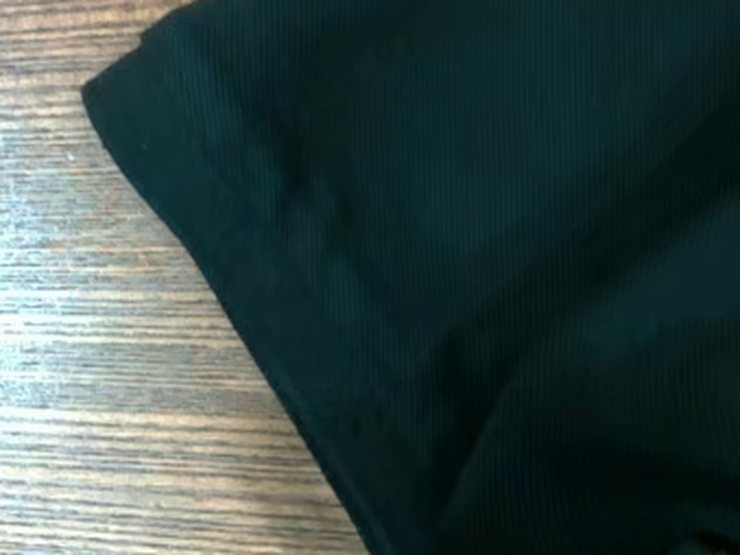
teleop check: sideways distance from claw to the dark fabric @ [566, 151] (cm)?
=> Roughly 4.5 cm to the right.
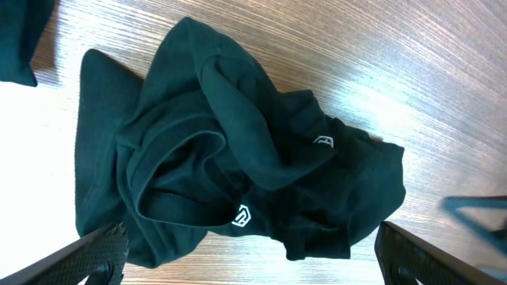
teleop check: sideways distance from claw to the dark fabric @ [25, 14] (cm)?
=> Roughly 13.7 cm to the left.
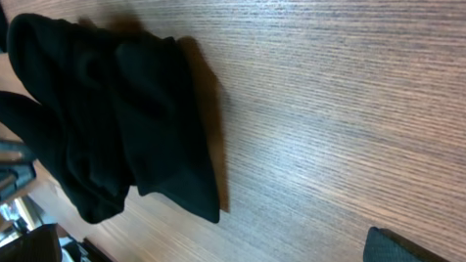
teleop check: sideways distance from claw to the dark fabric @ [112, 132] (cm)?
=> Roughly 8.3 cm to the left.
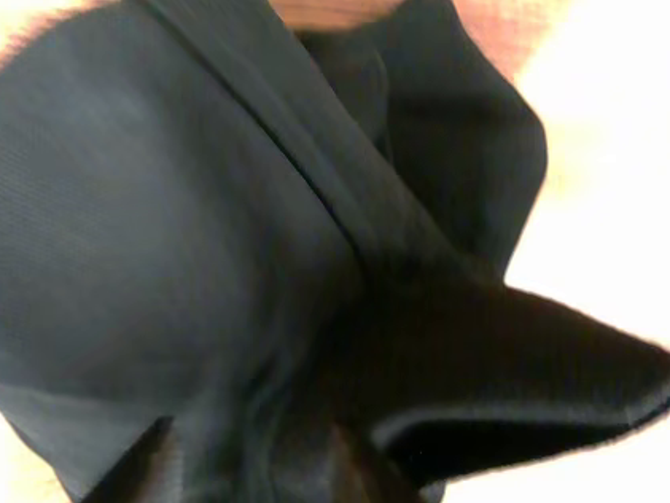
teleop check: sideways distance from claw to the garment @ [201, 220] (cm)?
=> Roughly 1.7 cm to the left.
